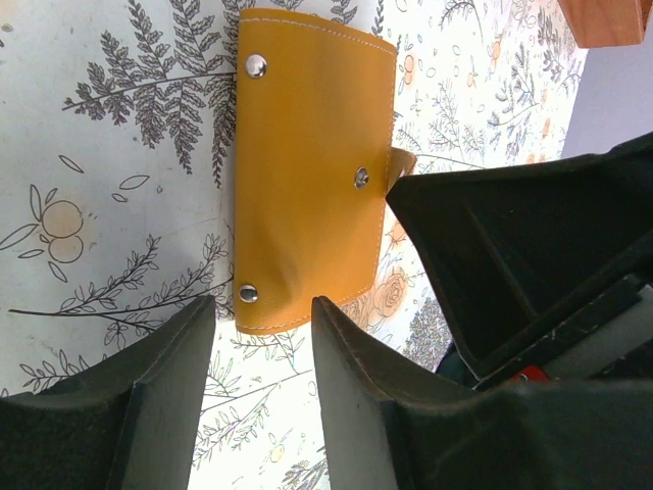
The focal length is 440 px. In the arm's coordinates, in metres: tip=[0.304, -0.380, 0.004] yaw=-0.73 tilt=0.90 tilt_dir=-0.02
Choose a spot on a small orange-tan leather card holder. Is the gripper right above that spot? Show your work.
Small orange-tan leather card holder: at (317, 168)
Spot straight below the gripper: (250, 299)
Gap right in the picture: about 0.026 m
Gap up in the picture: about 0.043 m
Picture right, in the arm's axes = (cos(yaw), sin(yaw)) = (cos(-0.73), sin(-0.73)) = (0.745, -0.667)
Picture up, in the arm's axes = (-sin(yaw), cos(yaw)) = (0.667, 0.745)
Move = gap right * picture right + gap up * picture up = 0.026 * (0.745, -0.667) + 0.043 * (0.667, 0.745) = (0.048, 0.015) m
Target = tip + move = (0.304, -0.380) + (0.048, 0.015) = (0.352, -0.365) m
Length of the move = sqrt(0.048^2 + 0.015^2) = 0.050 m
Lined up (within 0.02 m)? 0.050 >= 0.02, so no
